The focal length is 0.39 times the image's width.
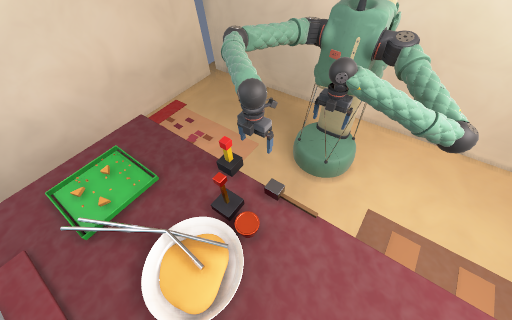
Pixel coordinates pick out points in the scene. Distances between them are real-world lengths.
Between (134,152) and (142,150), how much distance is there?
4.2cm

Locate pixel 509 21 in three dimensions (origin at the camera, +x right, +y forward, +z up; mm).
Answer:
(1534, 1291, 838)

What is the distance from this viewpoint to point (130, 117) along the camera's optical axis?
238.4 cm

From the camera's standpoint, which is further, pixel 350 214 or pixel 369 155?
pixel 369 155

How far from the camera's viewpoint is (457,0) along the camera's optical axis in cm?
135.8

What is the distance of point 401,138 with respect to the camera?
2.093 m

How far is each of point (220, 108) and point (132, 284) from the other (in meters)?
2.082

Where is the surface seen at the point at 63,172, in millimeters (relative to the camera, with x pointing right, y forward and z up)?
(-982, 1088, -64)

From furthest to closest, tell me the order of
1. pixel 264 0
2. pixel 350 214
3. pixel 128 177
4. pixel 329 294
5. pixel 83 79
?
pixel 264 0, pixel 83 79, pixel 350 214, pixel 128 177, pixel 329 294

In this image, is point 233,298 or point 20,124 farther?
point 20,124

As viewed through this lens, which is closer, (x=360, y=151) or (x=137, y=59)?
(x=360, y=151)

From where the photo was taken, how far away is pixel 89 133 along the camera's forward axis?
2.115 m

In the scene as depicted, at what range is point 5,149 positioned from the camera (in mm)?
1675

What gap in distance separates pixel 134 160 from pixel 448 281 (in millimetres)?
1963

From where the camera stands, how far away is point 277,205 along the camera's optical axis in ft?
2.990

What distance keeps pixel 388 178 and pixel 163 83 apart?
2.569 meters

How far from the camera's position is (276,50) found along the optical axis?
236.2 centimetres

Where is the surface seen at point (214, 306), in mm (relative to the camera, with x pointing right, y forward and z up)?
(-131, 673, -462)

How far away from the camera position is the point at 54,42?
1640mm

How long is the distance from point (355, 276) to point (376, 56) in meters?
1.042

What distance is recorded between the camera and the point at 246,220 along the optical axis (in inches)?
32.02

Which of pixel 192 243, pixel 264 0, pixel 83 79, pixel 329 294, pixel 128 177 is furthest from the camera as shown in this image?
pixel 264 0

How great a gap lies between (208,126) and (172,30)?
3.703ft
